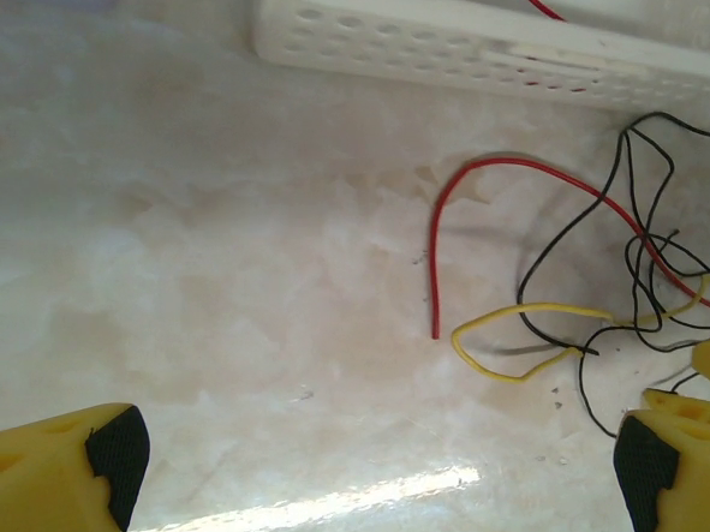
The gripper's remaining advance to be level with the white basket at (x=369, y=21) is 11.1 cm.
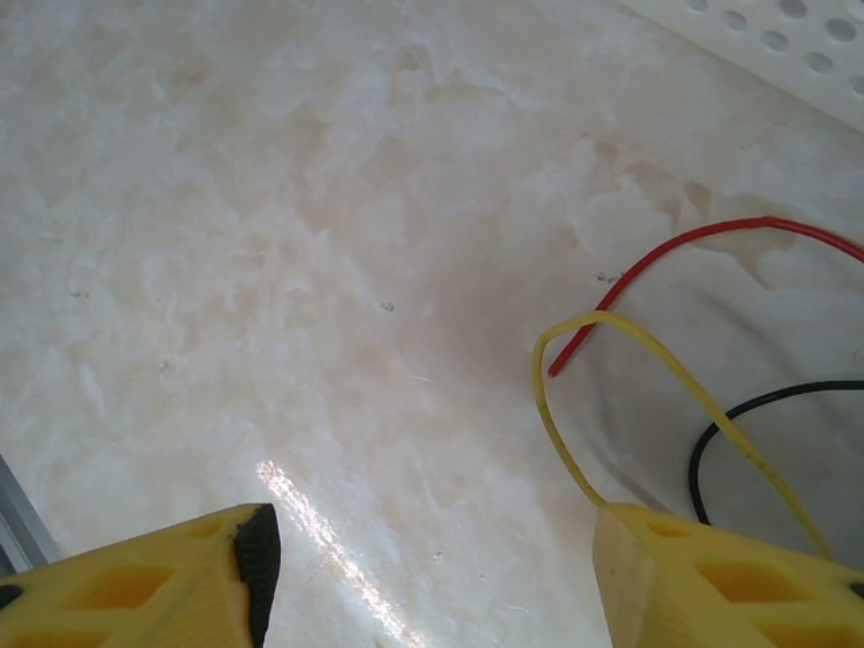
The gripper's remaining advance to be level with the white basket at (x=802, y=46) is 11.3 cm.
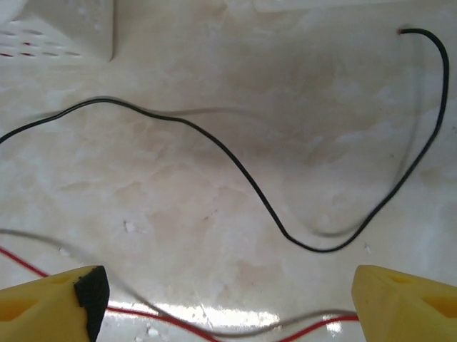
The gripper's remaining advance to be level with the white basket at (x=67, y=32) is 8.2 cm.
